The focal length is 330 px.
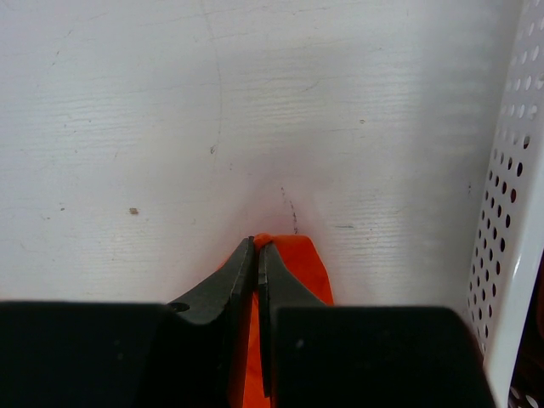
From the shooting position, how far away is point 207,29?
18.7cm

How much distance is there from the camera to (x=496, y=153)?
0.565 feet

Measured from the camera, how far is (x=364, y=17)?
0.175 metres

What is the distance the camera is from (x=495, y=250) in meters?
0.155

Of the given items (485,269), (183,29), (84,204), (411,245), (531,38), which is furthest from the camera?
(84,204)

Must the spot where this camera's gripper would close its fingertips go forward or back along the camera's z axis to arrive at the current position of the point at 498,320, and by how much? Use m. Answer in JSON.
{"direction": "back", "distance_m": 0.024}

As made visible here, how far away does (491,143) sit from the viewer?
0.607 feet

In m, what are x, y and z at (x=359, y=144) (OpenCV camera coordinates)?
(0.051, -0.038, 0.195)

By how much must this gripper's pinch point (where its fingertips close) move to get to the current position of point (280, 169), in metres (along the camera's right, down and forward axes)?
(0.012, -0.041, 0.057)

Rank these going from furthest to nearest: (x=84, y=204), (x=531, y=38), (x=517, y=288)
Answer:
(x=84, y=204)
(x=531, y=38)
(x=517, y=288)

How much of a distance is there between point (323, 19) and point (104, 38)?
129 millimetres

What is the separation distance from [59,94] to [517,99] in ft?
0.841

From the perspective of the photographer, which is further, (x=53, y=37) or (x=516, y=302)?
(x=53, y=37)

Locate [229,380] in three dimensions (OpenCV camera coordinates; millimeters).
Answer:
(-8, 33, 63)

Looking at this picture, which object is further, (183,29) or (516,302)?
(183,29)

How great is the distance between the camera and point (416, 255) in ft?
0.695

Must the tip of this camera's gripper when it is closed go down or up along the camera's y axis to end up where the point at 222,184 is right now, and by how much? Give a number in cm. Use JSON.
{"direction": "up", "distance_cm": 3.3}

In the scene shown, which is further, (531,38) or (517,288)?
(531,38)

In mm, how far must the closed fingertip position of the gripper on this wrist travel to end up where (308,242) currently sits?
66

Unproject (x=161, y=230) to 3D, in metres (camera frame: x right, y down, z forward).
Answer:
(-0.077, 0.015, 0.233)

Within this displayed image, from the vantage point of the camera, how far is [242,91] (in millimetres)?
195

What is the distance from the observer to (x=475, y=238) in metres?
0.193

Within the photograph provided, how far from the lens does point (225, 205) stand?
0.721 ft

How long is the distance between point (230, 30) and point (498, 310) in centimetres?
18.7

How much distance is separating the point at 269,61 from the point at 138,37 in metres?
0.079

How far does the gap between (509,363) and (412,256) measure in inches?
3.49

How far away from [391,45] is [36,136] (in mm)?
232
